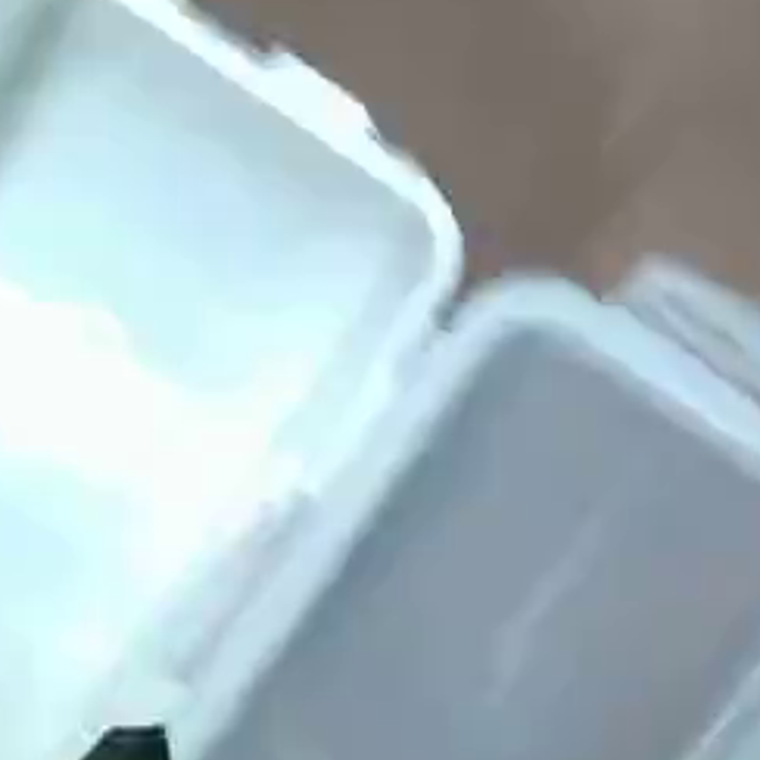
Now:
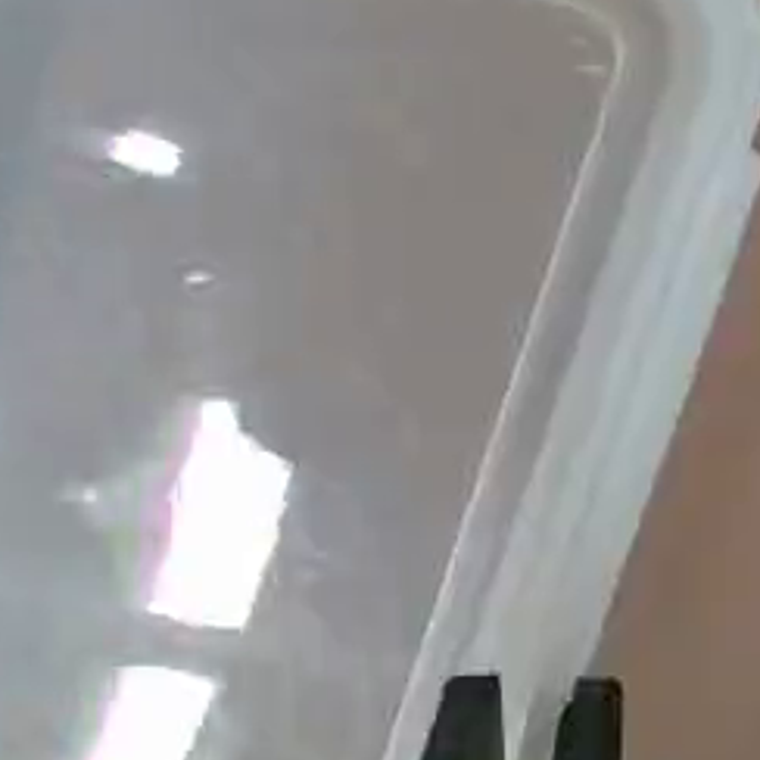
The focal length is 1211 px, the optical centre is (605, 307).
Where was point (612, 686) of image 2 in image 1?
on the gripper
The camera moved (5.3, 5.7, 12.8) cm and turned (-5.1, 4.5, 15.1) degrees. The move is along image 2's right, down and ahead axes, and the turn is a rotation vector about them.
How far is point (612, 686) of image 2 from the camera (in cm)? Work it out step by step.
Same point in image 1: it moves with the camera, so can't triangulate
Depth by eye ≈ 14.6 cm
